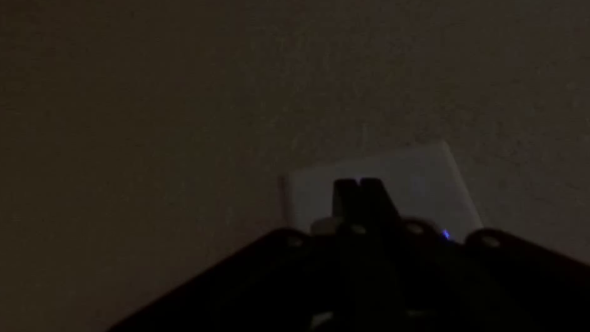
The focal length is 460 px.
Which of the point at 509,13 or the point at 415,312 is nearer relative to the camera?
the point at 415,312

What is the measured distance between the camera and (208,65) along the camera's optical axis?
27.1 centimetres

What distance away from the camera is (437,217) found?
200mm

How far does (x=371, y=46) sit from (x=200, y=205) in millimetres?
126

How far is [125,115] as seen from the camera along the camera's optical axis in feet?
0.863

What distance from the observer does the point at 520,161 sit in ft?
0.679

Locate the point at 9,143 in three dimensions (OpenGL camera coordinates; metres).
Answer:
(-0.172, 0.014, -0.269)

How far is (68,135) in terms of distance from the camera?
26.3 centimetres

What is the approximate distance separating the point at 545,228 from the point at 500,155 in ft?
0.123

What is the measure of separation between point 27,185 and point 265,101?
141 millimetres

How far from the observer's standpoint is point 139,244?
221mm

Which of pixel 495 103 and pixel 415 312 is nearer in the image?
pixel 415 312

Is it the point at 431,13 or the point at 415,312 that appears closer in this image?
the point at 415,312

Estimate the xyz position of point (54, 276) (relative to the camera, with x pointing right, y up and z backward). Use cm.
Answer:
(-11.9, -5.5, -22.1)

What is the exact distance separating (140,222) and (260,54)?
117 millimetres

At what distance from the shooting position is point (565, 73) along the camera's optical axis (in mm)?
224

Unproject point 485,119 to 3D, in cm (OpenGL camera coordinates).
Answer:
(9.0, 2.2, -22.0)

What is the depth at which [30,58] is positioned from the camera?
0.307 meters

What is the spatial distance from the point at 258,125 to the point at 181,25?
4.03 inches

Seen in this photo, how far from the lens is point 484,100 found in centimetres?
22.5

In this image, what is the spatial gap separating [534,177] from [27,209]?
0.252m
